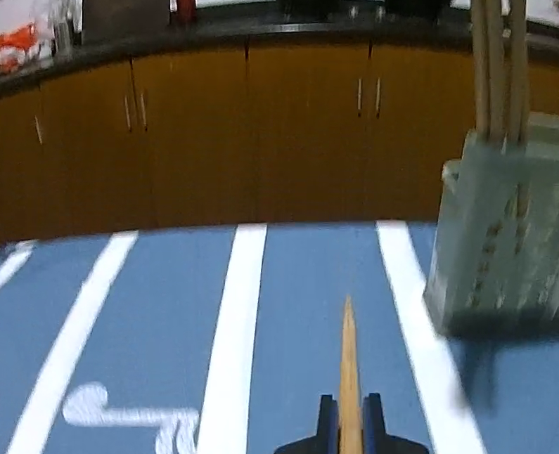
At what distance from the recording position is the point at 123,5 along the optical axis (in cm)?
164.9

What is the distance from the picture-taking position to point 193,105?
1.37 meters

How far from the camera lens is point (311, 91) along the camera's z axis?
1333 mm

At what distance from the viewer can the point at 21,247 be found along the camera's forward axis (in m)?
0.43

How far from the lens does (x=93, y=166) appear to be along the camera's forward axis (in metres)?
1.47

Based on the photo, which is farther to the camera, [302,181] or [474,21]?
[302,181]

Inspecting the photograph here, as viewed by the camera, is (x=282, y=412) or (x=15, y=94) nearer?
(x=282, y=412)

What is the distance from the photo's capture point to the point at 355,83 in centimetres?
131.2

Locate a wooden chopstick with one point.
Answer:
[350, 365]

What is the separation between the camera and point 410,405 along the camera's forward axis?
0.746ft

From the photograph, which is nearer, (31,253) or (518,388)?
(518,388)

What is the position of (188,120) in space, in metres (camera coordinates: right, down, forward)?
(-0.308, -0.358, 1.391)

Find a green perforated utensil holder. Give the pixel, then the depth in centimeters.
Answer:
[535, 239], 22.9 centimeters

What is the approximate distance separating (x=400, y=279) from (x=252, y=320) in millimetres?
124

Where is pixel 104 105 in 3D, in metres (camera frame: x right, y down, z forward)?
(-0.606, -0.430, 1.364)

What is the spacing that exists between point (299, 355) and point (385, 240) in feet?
0.52

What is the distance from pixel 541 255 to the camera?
235 mm

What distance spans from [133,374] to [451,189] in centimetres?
23.5

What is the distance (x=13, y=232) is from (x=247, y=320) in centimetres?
174.3
